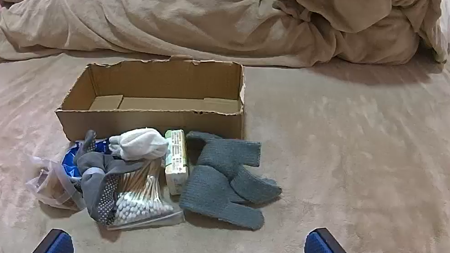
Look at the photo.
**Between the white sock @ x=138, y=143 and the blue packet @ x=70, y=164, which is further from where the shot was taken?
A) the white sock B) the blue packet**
B

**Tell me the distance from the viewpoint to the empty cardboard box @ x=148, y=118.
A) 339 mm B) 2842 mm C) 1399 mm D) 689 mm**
A

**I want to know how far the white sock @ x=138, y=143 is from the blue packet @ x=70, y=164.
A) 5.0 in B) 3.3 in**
A

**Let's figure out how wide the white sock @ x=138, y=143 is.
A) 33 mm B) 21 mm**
A

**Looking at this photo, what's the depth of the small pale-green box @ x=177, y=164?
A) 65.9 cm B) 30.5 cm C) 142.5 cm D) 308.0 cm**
B

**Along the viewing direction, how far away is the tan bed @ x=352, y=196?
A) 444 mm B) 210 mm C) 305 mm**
C

